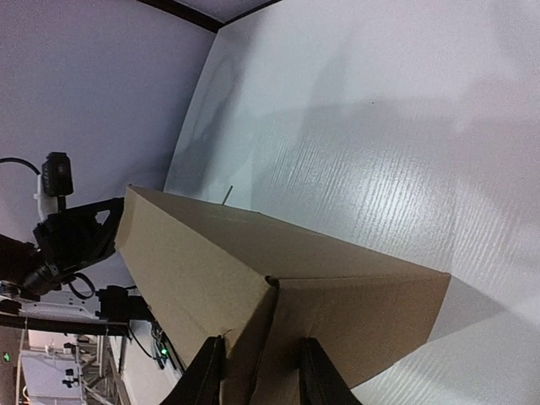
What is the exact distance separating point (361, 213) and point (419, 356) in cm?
13.9

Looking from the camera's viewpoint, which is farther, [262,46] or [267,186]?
[262,46]

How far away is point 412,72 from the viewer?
0.765 ft

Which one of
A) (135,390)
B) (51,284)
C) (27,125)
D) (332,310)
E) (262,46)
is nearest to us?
(332,310)

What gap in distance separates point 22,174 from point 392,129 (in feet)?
2.645

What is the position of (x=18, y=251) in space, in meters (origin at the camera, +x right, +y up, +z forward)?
(-0.308, -0.060, 0.270)

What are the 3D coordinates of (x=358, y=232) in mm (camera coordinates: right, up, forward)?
(90, -28, 259)

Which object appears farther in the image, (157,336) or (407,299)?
(157,336)

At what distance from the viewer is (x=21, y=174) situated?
1.843ft

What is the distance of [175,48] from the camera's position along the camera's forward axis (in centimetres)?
70.2

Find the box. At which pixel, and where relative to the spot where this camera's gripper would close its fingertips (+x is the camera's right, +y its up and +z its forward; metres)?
[193,270], offset (-0.031, 0.022, 0.029)

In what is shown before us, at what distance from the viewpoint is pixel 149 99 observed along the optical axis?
0.706 m

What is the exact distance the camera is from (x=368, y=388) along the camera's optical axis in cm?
21.2

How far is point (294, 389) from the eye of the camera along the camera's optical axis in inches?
3.73

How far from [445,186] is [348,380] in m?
0.164

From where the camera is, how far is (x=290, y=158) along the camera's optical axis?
355mm

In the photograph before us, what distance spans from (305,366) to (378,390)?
0.190m

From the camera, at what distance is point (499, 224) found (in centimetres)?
15.8
